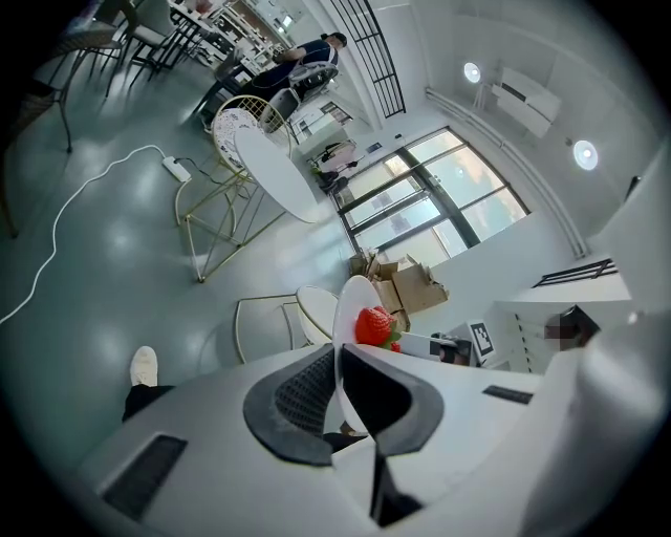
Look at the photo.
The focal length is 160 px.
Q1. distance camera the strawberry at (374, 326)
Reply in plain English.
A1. The estimated depth of the strawberry at (374, 326) from the camera is 15.6 centimetres.

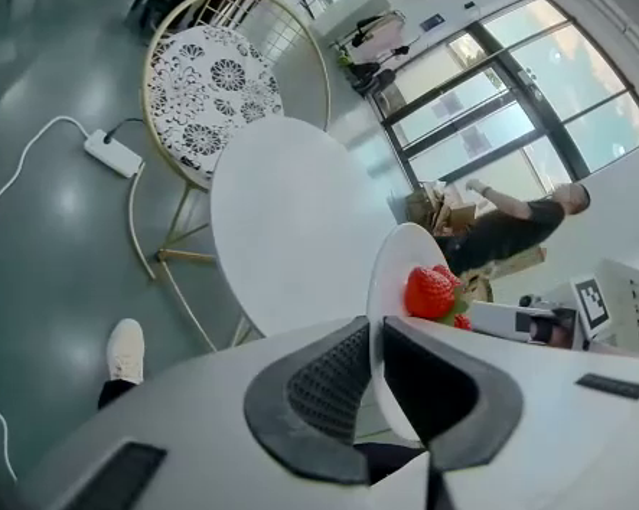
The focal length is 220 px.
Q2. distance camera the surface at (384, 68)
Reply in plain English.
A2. The estimated depth of the surface at (384, 68) from the camera is 302.8 centimetres.

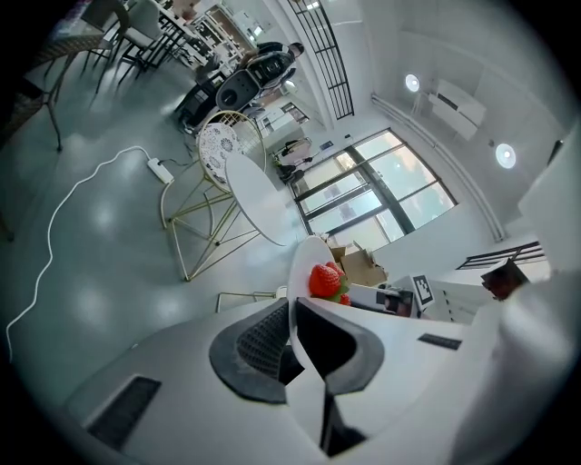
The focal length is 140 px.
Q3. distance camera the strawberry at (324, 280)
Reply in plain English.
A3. The estimated depth of the strawberry at (324, 280) from the camera is 15.1 centimetres.

